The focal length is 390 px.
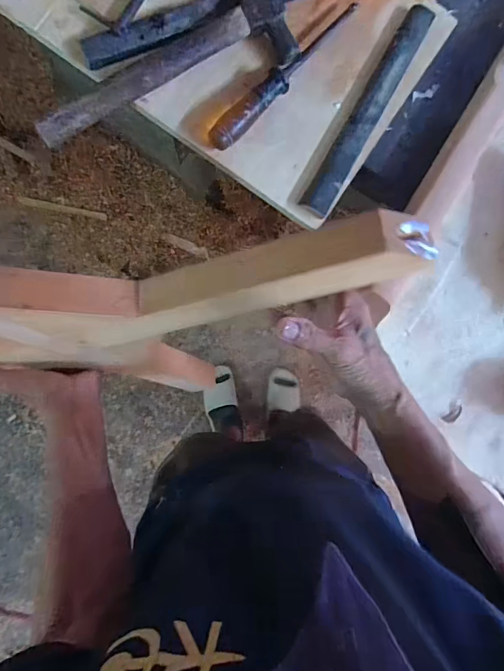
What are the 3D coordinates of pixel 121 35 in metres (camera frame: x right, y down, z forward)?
(-0.154, -0.355, 0.460)

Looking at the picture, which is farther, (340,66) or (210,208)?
(210,208)

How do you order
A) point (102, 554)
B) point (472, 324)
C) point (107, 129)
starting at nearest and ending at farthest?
point (102, 554), point (472, 324), point (107, 129)

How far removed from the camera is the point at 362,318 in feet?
1.166

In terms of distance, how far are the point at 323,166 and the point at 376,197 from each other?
87 millimetres

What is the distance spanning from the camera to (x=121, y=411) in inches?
49.71

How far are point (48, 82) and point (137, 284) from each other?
3.579 ft

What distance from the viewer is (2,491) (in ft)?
4.022

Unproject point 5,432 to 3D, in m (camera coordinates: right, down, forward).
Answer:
(-0.792, 0.313, 1.242)

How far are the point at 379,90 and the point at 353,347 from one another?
1.216 feet

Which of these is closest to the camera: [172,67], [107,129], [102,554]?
[102,554]

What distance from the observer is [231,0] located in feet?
1.521

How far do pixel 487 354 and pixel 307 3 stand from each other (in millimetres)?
518

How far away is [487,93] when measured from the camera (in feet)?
1.649

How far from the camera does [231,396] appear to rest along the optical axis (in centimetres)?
127.2

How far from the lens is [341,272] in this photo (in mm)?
321

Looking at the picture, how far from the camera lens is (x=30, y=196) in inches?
48.99

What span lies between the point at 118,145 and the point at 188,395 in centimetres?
81.2

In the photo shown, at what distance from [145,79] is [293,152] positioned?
0.642 feet

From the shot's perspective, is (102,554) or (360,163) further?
(360,163)

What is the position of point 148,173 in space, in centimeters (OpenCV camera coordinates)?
(-32.5, -51.1, 122.6)

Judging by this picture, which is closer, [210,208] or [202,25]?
[202,25]

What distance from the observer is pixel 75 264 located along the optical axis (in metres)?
1.282
